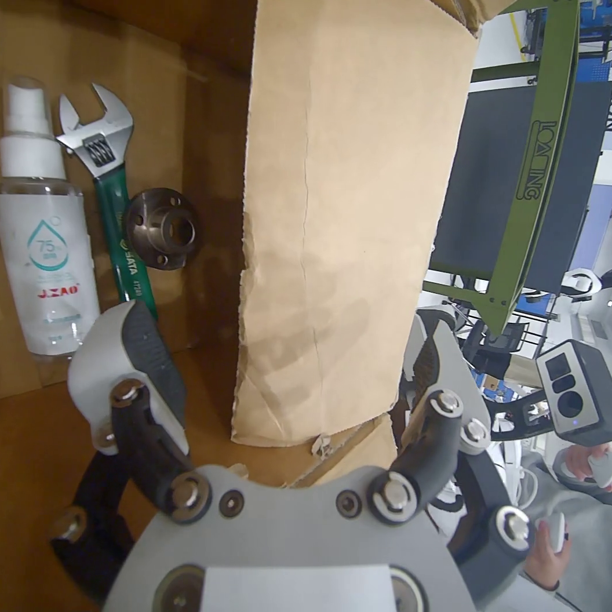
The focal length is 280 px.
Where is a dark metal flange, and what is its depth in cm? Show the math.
Pixel: (163, 228)
Opposite edges: (160, 188), (160, 269)
Apparent size = 269 - 188 = 81 px
Actual size ≈ 5.5 cm
Depth = focal length × actual size / apparent size = 280 × 5.5 / 81 = 19.0 cm
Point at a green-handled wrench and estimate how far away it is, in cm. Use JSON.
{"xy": [106, 191], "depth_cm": 16.5}
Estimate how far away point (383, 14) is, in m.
0.108
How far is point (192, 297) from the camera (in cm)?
23.5
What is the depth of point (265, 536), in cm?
5.2
